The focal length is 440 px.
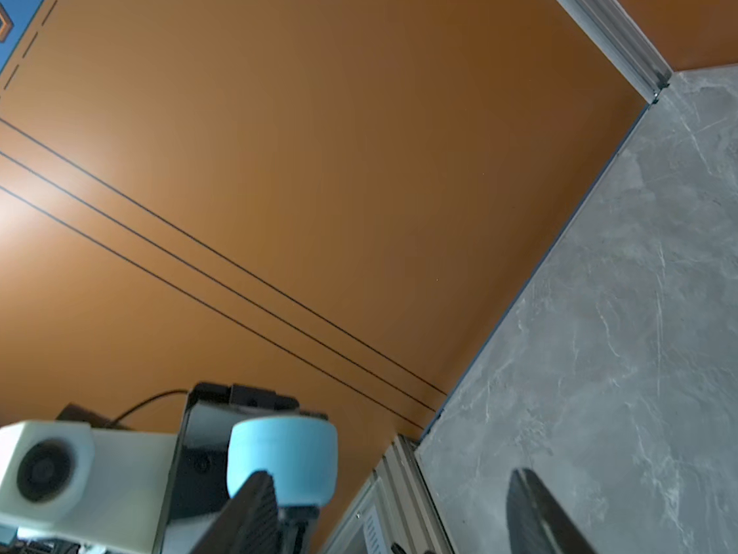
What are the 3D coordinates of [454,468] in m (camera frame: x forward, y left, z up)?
(0.653, -0.125, -0.255)

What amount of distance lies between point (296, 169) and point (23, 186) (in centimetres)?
35.1

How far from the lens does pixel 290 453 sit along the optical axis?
174 mm

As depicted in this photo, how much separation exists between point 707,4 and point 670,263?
33.3cm

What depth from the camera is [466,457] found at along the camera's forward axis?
645 mm

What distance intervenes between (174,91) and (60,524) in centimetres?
53.1

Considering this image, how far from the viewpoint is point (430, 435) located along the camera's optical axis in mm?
740

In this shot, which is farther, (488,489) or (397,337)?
(397,337)

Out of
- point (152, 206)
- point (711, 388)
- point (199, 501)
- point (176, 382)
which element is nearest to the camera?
point (199, 501)

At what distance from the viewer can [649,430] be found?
443mm

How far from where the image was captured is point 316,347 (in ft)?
2.414

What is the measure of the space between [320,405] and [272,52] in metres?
0.523

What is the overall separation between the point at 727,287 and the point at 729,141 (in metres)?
0.197

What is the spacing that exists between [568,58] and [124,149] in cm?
67.6

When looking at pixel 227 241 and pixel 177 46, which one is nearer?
pixel 177 46

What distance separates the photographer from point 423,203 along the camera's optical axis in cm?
69.6

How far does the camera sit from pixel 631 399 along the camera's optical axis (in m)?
0.474

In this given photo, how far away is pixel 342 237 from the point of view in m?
0.689

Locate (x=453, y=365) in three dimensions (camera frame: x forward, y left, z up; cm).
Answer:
(79.1, -15.1, -14.3)

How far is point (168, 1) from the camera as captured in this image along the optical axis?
0.559 metres

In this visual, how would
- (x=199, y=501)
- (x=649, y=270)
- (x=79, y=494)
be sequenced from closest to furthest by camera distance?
1. (x=79, y=494)
2. (x=199, y=501)
3. (x=649, y=270)

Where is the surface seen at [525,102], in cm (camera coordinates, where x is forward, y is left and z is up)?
(68.1, -25.3, 26.4)

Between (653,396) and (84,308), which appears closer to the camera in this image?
(653,396)
